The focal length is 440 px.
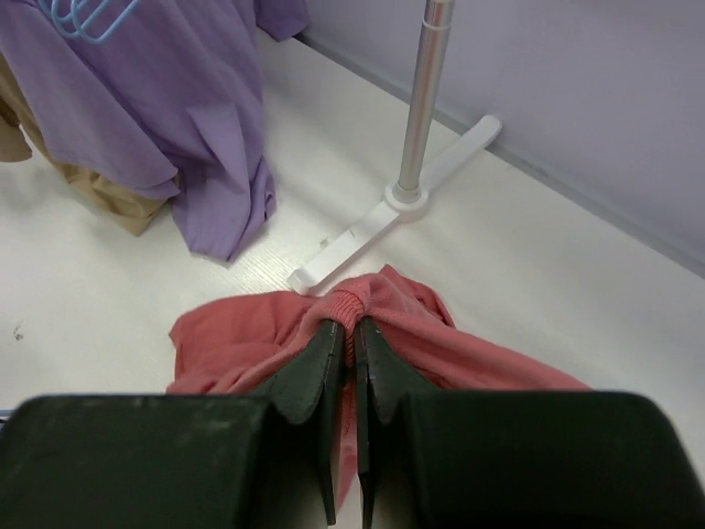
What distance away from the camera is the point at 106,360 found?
0.468 metres

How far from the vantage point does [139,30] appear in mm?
405

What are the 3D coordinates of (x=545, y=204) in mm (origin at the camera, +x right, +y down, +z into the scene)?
(264, -78, 578)

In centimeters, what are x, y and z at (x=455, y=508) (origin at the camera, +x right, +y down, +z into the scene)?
(0.9, 2.0, 3.4)

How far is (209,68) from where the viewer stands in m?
0.477

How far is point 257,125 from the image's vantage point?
0.548 meters

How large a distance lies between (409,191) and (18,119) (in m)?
0.447

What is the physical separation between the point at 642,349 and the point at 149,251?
595 mm

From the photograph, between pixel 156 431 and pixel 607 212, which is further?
pixel 607 212

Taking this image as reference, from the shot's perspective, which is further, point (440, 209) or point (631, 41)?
point (440, 209)

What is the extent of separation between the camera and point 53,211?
1.781ft

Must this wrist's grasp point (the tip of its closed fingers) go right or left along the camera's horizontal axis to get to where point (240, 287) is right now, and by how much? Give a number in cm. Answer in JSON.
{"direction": "left", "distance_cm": 12.7}

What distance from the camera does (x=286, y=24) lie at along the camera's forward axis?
27.01 inches

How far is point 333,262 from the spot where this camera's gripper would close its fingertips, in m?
0.361

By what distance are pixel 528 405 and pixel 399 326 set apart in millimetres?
120

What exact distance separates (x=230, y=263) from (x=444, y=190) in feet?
0.963

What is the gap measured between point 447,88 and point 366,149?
153mm

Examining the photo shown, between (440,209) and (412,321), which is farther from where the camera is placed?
(440,209)

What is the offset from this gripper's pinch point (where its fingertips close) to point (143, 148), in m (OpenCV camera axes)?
(-0.209, -0.138, 0.291)

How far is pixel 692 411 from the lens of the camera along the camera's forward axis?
46.9cm

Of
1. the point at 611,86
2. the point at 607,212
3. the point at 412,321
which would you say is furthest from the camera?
the point at 607,212

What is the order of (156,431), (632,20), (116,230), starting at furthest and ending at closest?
(116,230) > (632,20) > (156,431)

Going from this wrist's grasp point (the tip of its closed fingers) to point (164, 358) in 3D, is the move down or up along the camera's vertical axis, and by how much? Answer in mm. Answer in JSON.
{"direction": "down", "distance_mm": 84}

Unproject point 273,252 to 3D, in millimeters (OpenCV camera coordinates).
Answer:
(-92, -12, 532)

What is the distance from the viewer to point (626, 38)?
437 millimetres

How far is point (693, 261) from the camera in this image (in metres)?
0.554

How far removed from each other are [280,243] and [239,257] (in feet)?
0.171
